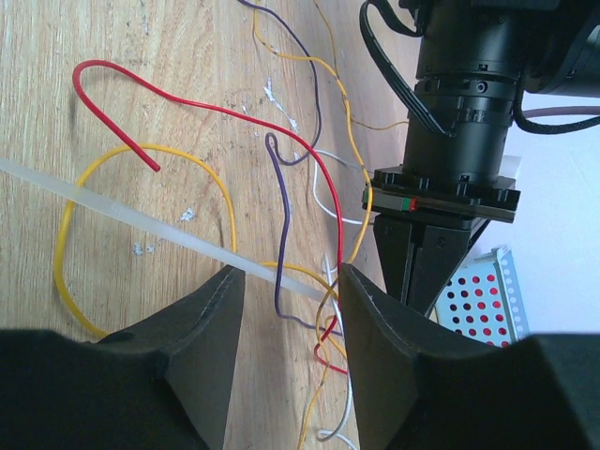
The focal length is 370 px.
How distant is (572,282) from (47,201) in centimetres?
69.1

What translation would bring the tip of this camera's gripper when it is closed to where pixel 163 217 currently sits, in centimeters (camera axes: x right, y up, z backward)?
(-5.1, 2.2, -0.2)

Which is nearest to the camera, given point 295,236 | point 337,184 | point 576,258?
point 295,236

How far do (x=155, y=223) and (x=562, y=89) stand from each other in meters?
0.23

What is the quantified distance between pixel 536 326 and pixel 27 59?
0.71m

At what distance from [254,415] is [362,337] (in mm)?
103

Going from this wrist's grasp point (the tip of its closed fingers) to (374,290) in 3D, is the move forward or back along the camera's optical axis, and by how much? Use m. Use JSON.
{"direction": "back", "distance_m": 0.039}

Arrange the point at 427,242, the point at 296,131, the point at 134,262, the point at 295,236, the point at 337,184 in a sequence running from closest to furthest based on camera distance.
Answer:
the point at 134,262
the point at 427,242
the point at 295,236
the point at 296,131
the point at 337,184

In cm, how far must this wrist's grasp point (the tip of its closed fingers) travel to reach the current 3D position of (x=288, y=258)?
7.0

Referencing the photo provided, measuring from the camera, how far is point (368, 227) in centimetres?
32.9

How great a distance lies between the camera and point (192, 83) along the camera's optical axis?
0.591 ft

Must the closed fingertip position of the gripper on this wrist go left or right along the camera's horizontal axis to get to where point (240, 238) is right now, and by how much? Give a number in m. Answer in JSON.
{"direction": "left", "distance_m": 0.026}

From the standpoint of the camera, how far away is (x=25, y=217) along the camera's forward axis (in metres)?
0.11

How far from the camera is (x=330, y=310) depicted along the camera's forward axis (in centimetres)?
24.6

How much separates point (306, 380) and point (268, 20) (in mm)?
237

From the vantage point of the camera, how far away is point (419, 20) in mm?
211

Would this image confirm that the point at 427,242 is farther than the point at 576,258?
No

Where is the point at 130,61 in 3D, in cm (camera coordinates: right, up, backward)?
(-7.2, 6.9, -15.2)

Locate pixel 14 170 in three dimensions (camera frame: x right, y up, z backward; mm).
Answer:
(-87, 17, -110)

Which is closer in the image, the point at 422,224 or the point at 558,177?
the point at 422,224

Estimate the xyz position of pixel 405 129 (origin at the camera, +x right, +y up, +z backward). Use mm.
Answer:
(142, 134, -504)

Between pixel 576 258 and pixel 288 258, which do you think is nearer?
pixel 288 258

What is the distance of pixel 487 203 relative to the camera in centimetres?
18.8

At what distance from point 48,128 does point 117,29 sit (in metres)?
0.06

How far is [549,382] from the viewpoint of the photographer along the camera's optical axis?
3.0 cm

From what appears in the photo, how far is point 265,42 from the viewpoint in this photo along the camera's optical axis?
245 millimetres

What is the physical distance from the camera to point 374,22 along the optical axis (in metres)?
0.48
